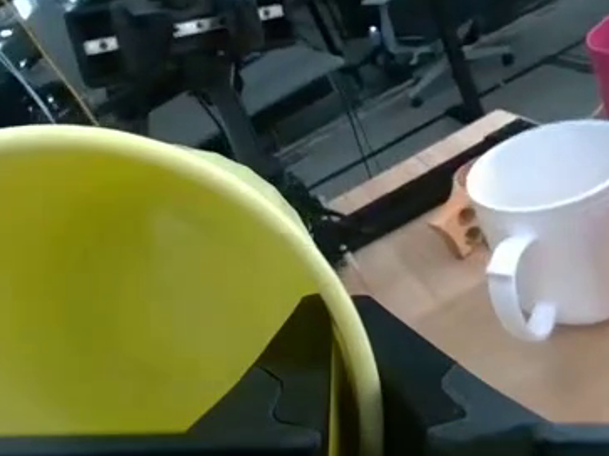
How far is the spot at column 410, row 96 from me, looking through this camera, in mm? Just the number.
3605
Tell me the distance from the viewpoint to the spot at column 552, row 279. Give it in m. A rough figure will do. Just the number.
0.28
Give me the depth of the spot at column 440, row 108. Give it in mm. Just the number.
3283
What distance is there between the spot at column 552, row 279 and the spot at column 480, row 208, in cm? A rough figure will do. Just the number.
5
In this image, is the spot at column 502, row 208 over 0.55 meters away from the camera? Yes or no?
No.
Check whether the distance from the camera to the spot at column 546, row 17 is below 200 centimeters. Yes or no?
No.
